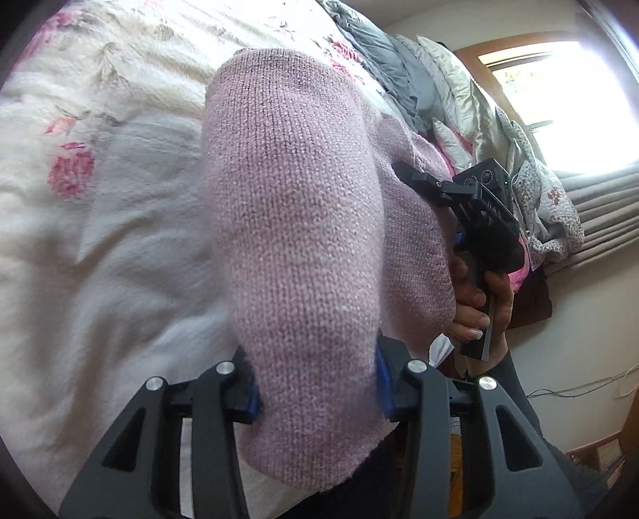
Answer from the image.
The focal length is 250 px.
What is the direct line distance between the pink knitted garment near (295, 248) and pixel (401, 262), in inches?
3.9
